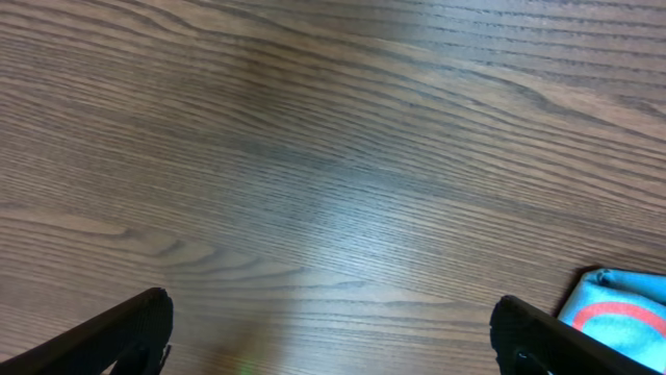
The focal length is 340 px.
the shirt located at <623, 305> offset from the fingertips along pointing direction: 102 millimeters.
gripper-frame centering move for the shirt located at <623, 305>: Right: 202 millimeters and down: 103 millimeters.
